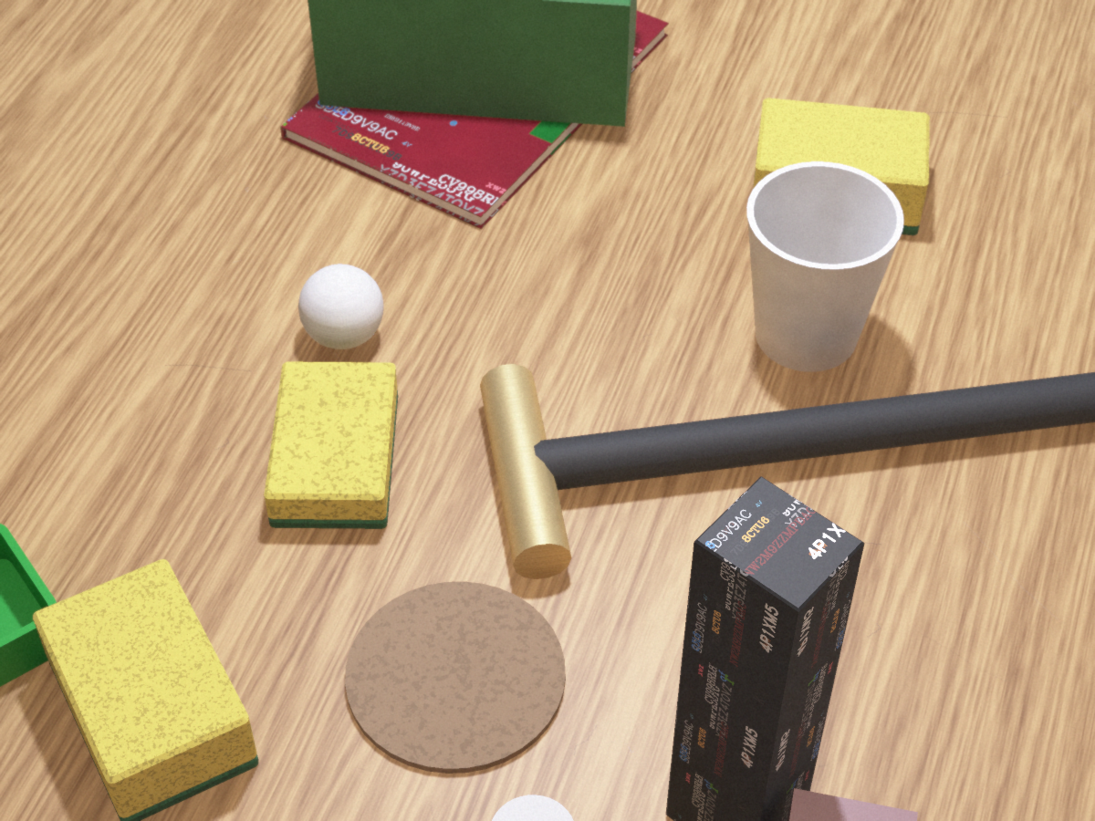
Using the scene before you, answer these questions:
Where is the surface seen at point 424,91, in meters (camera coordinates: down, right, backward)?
(-0.178, -0.069, -1.036)

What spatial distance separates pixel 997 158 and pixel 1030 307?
116 mm

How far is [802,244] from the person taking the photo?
37.02 inches

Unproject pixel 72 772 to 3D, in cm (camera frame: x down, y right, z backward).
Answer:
(15.3, -20.1, -78.4)

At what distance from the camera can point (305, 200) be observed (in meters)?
1.015

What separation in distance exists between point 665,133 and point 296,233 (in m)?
0.219

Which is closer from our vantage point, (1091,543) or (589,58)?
(1091,543)

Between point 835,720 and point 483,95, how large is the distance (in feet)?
1.376

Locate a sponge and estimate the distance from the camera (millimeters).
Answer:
[332,446], 868 millimeters

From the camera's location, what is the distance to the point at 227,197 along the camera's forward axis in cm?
101.6

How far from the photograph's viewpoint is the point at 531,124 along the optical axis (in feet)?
3.419

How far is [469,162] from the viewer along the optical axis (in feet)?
3.350

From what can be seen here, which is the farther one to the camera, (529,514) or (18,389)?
(18,389)

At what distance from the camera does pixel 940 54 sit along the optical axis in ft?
3.606

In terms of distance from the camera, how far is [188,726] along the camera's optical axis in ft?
2.474

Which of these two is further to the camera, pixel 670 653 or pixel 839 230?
pixel 839 230

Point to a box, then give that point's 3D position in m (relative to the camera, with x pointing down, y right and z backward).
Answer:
[758, 657], at (0.086, 0.073, -0.643)

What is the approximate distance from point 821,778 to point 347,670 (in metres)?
0.210

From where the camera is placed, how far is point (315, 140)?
3.388ft
